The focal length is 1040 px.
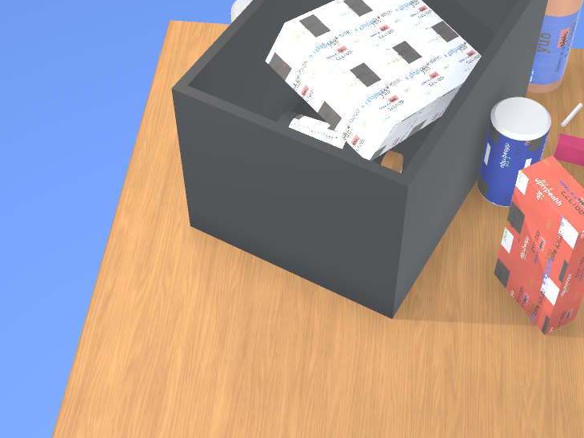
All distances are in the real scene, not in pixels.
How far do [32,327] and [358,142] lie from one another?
1066 mm

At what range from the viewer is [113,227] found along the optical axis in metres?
1.20

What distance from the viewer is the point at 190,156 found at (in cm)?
109.5

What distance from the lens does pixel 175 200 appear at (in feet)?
4.01

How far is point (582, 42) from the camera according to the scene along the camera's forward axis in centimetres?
240.1

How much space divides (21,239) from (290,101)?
947 millimetres

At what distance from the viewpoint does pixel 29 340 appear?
190.5 centimetres

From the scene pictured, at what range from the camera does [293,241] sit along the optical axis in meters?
1.11

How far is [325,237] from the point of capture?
1072 millimetres

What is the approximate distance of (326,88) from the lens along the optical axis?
105.1cm

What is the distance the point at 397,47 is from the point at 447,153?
13.7cm

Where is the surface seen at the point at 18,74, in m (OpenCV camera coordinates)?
(-0.618, -0.327, 2.348)

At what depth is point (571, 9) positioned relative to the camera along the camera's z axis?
122.6cm

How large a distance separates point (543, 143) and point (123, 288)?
49.0 cm

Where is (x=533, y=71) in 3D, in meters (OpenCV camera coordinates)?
(0.305, -0.186, 1.304)

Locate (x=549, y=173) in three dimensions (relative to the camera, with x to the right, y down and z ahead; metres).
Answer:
(0.252, -0.044, 1.011)

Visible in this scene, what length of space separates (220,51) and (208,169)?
125 millimetres

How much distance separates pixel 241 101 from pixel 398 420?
390 mm
